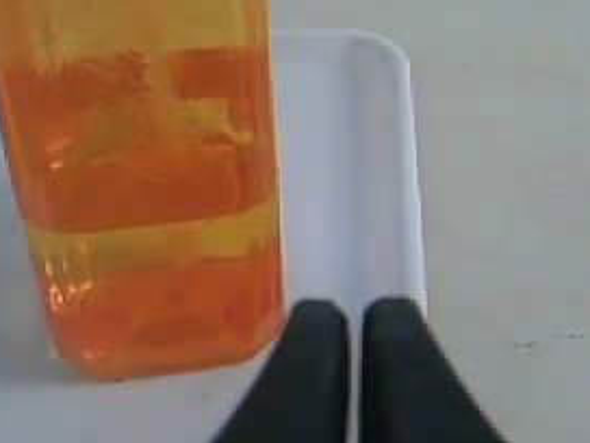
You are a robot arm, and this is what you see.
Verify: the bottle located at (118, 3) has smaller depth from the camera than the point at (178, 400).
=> yes
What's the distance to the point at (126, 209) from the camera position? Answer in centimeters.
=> 30.3
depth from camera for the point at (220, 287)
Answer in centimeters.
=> 33.0
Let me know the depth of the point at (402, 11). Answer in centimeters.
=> 50.5
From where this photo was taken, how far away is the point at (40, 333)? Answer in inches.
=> 14.4
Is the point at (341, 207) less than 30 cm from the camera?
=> no
